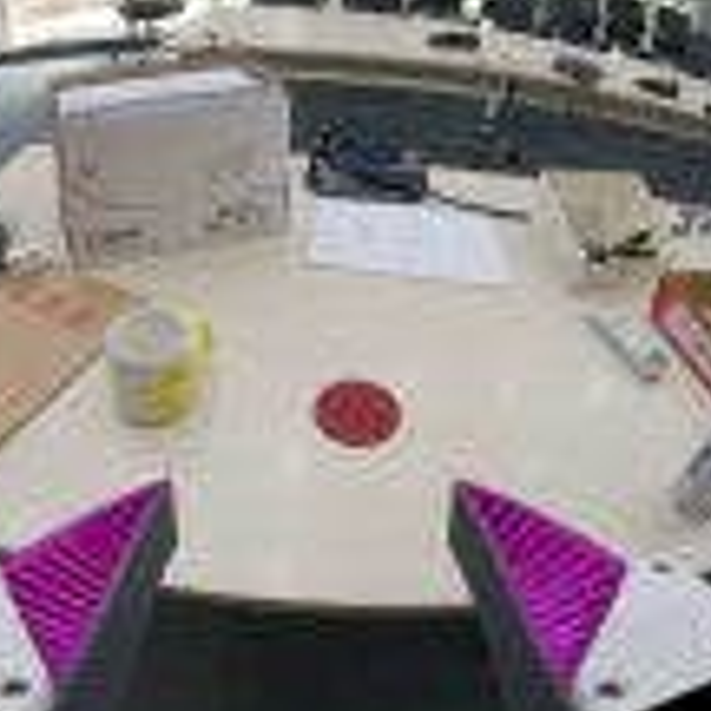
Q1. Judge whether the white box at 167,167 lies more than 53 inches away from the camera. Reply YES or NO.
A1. NO

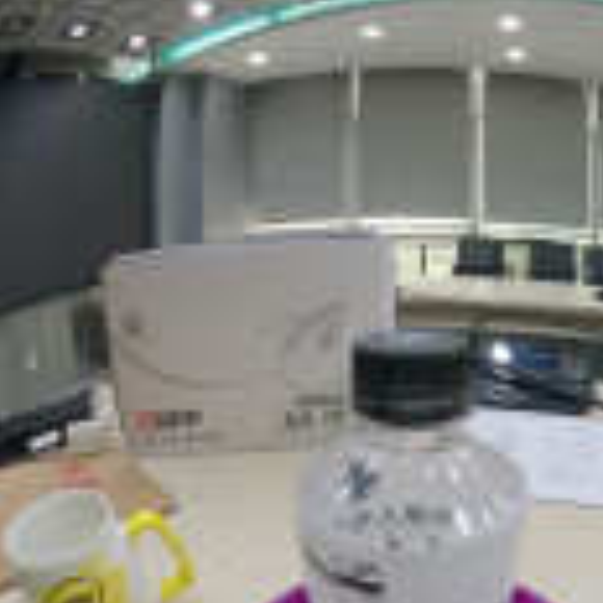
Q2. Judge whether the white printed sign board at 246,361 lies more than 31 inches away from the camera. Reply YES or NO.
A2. NO

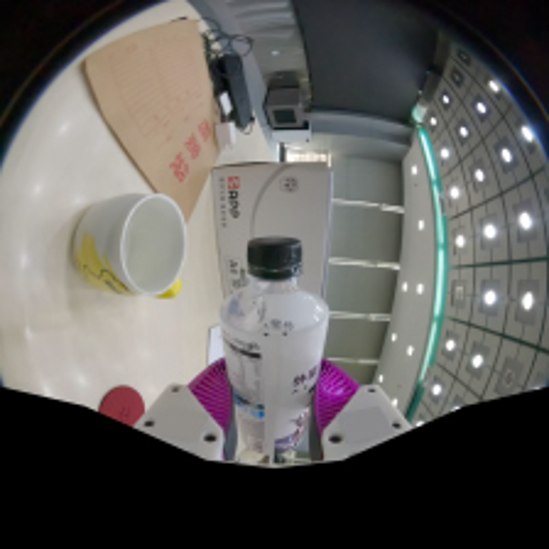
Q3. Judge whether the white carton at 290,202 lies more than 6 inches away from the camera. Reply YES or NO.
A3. YES

